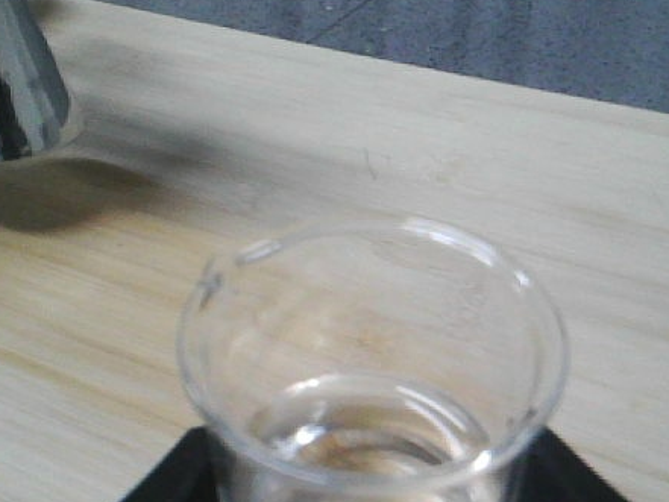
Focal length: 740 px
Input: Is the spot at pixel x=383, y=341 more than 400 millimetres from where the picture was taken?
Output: nope
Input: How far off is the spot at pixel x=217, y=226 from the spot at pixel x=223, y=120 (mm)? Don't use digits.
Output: sixty-six millimetres
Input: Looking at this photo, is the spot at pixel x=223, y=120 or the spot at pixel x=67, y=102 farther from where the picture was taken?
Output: the spot at pixel x=223, y=120
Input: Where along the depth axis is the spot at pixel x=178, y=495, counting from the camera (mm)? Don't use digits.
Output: ninety-one millimetres
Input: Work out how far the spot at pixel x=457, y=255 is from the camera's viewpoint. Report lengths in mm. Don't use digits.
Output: one hundred ninety-six millimetres
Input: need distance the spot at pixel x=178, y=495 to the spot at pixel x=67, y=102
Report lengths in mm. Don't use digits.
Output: one hundred fifty-six millimetres
